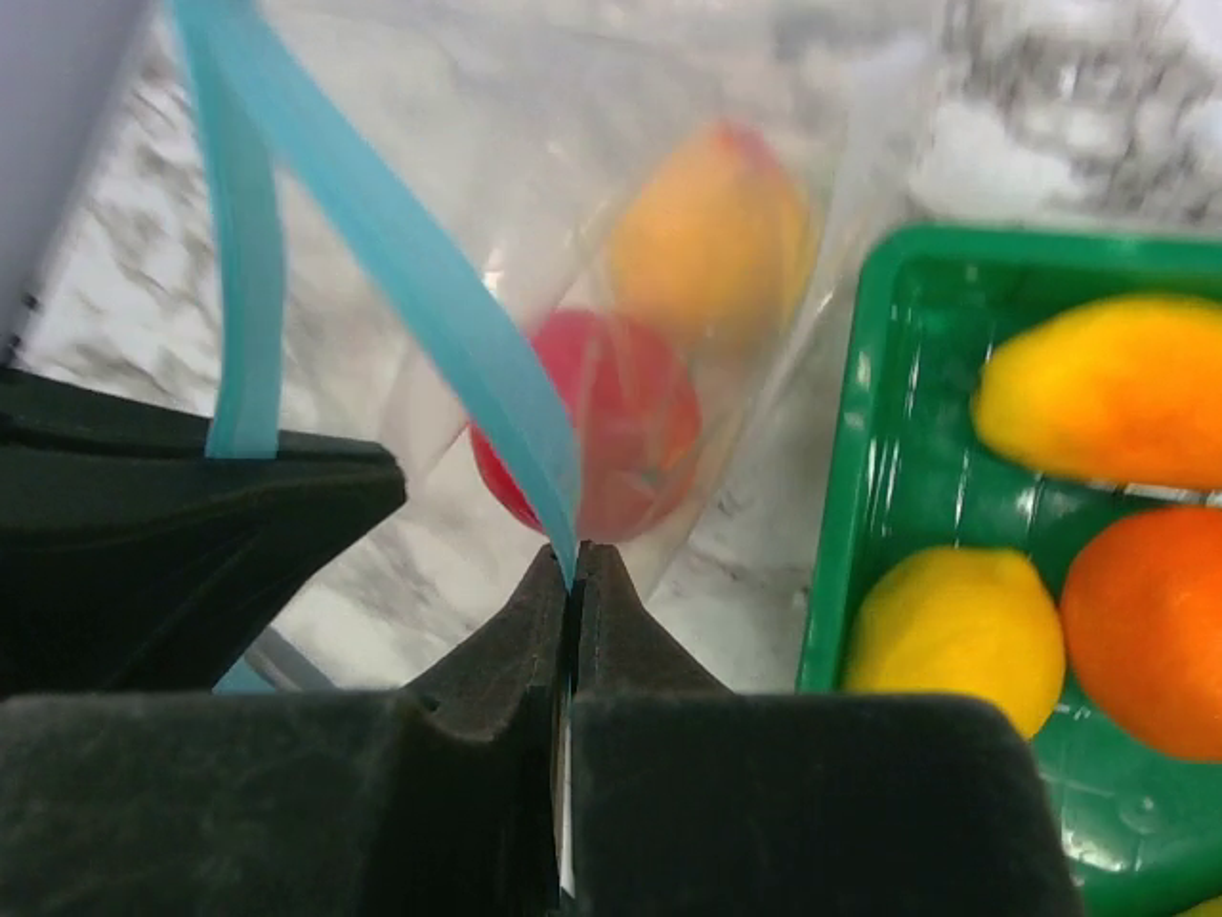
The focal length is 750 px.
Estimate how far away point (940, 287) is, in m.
0.265
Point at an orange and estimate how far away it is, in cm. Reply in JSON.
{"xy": [1142, 587], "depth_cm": 21.5}
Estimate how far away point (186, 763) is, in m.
0.031
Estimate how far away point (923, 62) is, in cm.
29.7
